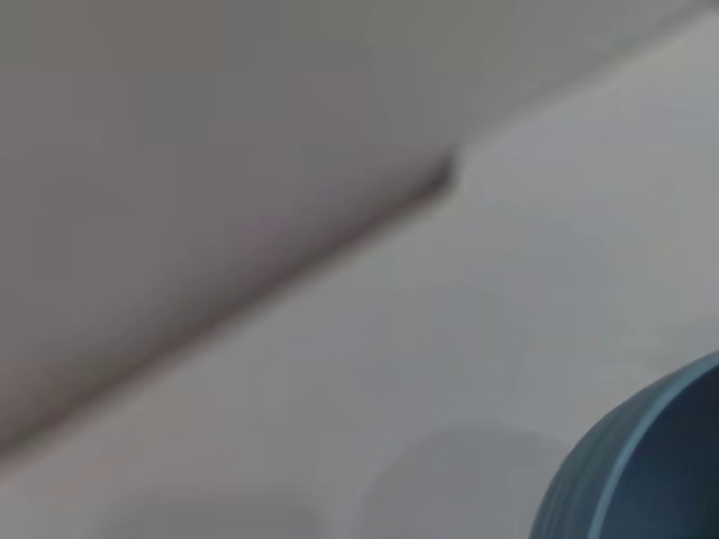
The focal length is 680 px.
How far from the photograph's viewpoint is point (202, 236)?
0.372m

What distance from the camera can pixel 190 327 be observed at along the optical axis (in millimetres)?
413

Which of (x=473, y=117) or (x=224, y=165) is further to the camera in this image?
(x=473, y=117)

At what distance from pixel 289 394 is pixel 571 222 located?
0.221 meters

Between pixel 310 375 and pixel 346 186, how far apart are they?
13.1 cm

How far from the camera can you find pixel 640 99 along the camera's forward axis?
1.777 ft

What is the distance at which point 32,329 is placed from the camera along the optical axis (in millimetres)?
338

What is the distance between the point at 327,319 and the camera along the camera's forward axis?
384 mm

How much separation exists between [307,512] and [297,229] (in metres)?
0.177

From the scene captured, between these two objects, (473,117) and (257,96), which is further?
(473,117)

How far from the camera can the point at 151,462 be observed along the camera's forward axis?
0.324m

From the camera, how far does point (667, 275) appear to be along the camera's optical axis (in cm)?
42.4

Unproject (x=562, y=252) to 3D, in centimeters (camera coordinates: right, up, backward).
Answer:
(13.1, 1.3, -43.0)

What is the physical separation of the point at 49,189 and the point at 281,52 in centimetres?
12.0

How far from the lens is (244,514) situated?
31.0 centimetres

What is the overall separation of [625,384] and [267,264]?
8.51 inches

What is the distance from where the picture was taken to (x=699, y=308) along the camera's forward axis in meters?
0.408

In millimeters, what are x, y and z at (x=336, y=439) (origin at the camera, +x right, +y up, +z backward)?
(-8, -82, -336)

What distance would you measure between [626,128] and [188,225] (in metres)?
0.341

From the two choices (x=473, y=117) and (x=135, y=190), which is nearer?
(x=135, y=190)

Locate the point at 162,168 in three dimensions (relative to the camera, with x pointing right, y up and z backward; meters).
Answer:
(-0.089, 0.049, -0.323)
